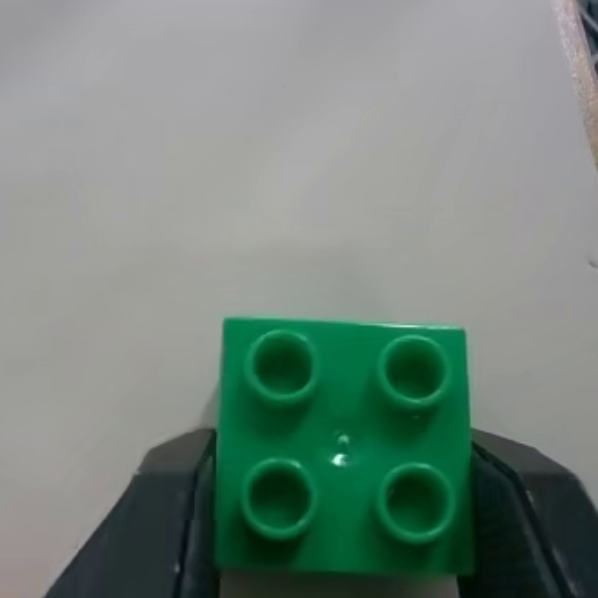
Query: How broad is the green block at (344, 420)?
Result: 0.03 metres
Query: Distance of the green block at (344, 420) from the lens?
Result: 0.09 metres
